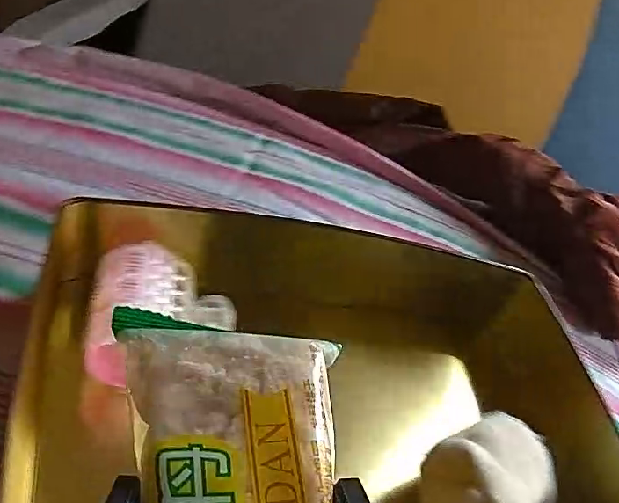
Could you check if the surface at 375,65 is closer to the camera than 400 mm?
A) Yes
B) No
B)
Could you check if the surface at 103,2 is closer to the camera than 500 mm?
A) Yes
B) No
B)
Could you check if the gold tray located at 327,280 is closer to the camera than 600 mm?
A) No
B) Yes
B)
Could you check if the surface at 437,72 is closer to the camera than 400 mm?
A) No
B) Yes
A)
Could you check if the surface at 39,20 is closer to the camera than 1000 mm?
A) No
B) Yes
B)
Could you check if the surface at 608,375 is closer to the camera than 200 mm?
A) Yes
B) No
B)
